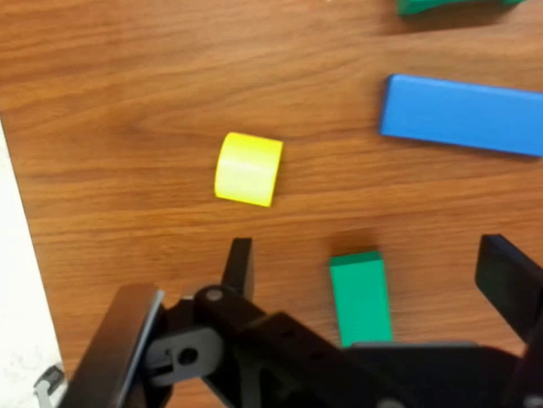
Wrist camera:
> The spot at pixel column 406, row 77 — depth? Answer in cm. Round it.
20 cm
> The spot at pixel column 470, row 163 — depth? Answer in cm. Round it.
22 cm
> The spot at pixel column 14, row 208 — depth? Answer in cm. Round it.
110 cm
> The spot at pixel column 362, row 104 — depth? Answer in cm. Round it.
22 cm
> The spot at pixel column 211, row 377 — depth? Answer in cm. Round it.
11 cm
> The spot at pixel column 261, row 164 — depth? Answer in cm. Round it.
21 cm
